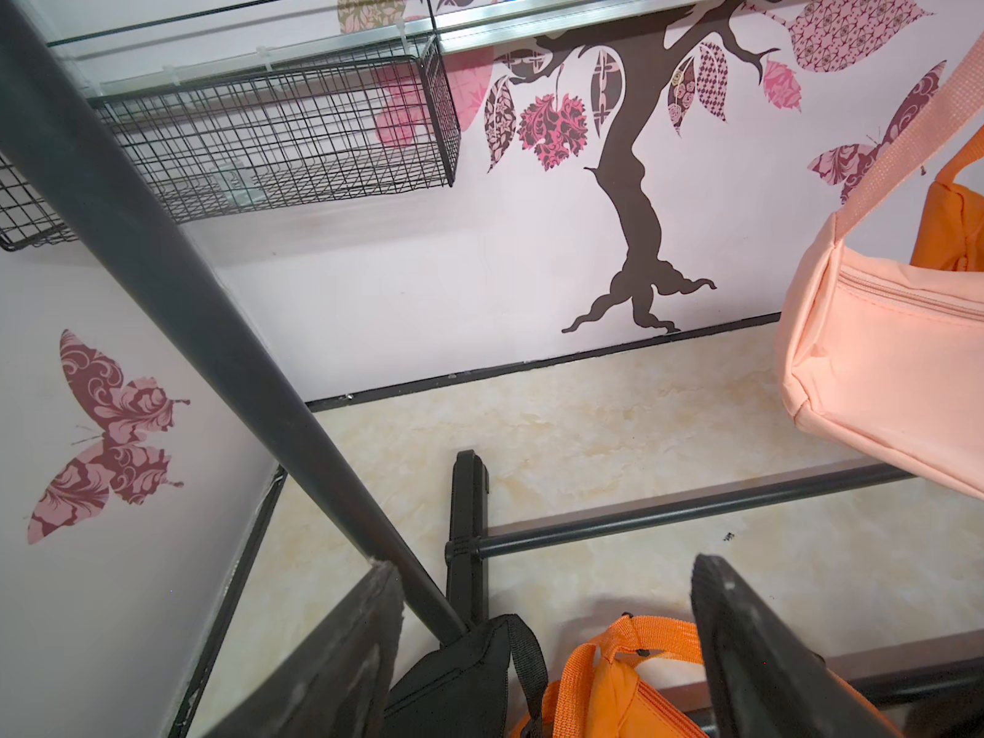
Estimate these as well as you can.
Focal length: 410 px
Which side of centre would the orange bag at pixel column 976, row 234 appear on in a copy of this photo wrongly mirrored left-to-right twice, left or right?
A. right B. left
A
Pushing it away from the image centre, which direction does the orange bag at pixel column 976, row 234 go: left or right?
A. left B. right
B
